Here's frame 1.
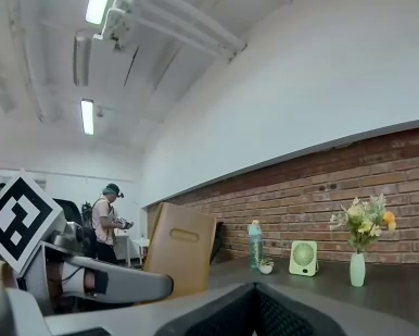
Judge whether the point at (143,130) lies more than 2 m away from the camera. Yes.
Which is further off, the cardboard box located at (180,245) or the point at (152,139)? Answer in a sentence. That's the point at (152,139).
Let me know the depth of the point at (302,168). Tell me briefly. Depth: 0.967 m.
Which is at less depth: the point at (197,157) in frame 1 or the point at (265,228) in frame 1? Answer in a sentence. That would be the point at (265,228) in frame 1.
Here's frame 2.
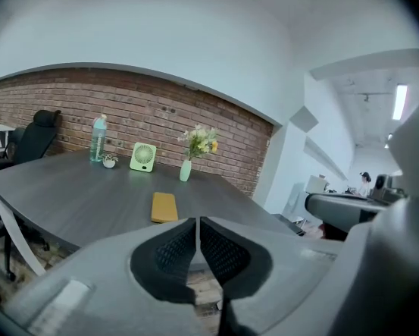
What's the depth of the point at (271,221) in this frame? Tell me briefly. Roughly 0.467 m from the viewpoint.
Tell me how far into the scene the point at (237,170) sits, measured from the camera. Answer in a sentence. That's 1.161 m.
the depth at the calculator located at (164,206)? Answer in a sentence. It's about 0.341 m away.
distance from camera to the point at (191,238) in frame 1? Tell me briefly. Somewhere near 0.192 m.
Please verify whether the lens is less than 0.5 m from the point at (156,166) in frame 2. No.
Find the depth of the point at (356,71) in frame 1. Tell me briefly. 0.650 m.
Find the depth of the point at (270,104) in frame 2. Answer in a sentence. I'd say 0.960 m.
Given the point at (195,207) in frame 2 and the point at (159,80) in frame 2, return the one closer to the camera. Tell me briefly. Closer: the point at (195,207) in frame 2
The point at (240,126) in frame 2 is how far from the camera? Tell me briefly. Maybe 1.057 m.
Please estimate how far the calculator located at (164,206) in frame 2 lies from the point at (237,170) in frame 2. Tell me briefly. Around 0.927 m.
